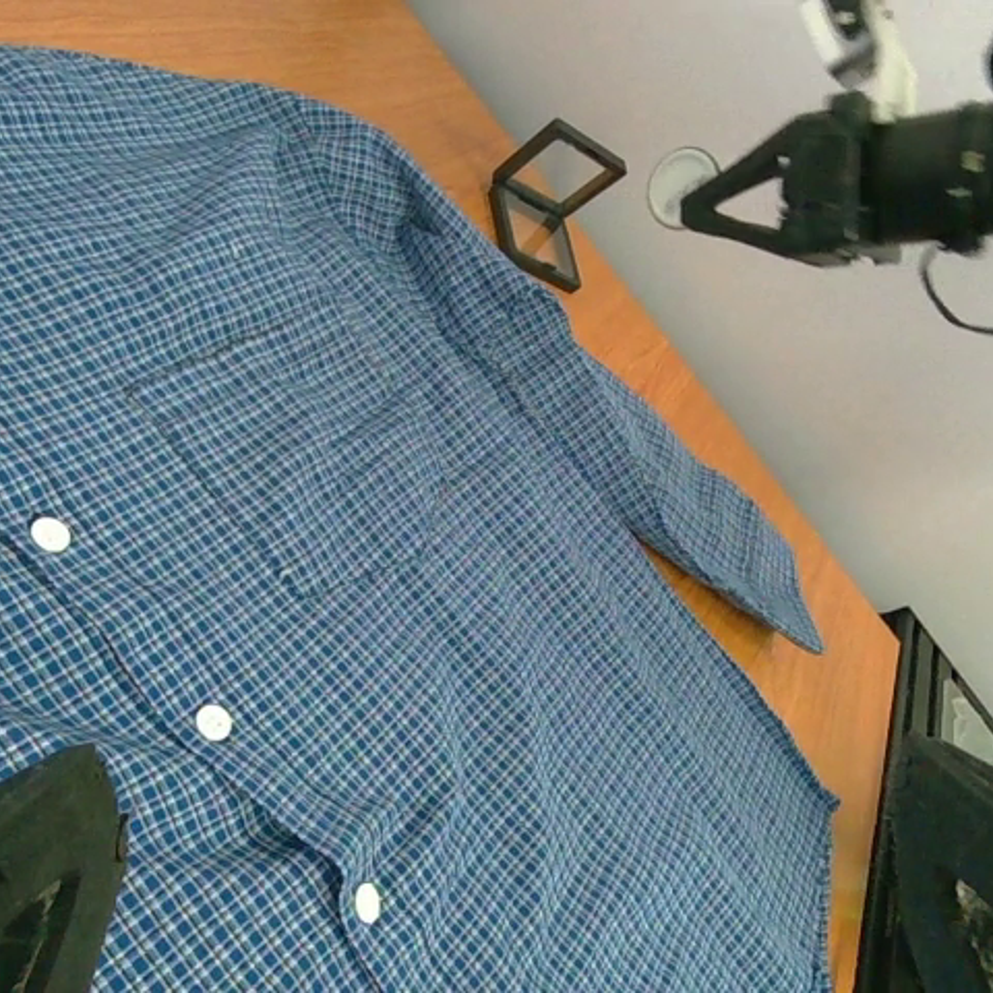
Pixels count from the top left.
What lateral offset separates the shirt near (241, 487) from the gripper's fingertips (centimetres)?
Left by 10.5 centimetres
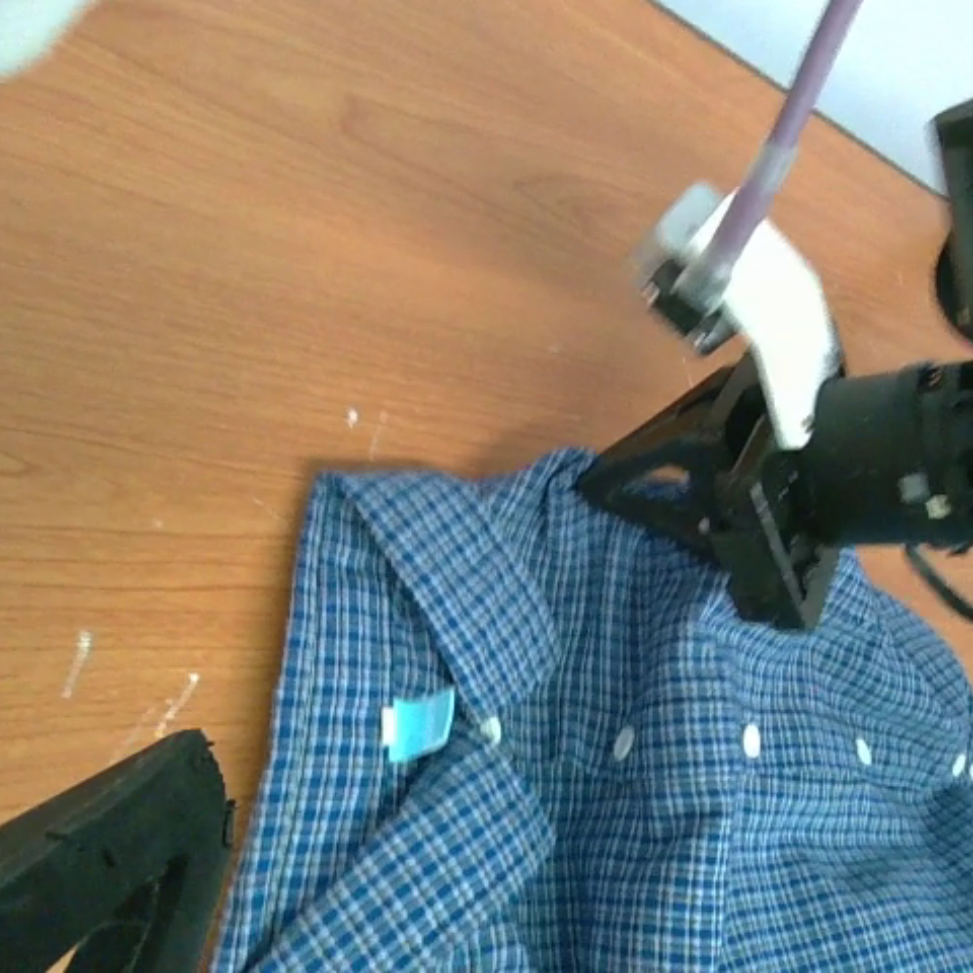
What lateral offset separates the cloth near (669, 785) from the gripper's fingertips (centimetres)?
Right by 2.5 centimetres
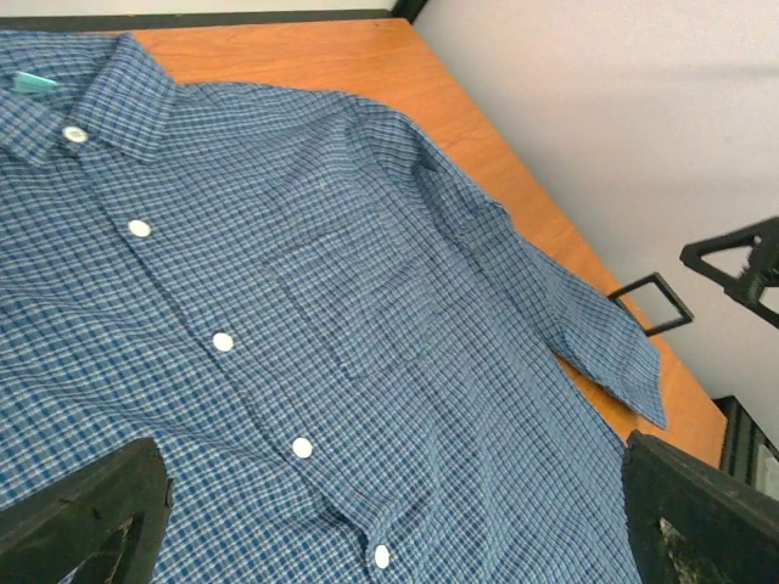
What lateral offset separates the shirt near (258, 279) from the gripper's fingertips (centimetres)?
Left by 9.5 centimetres
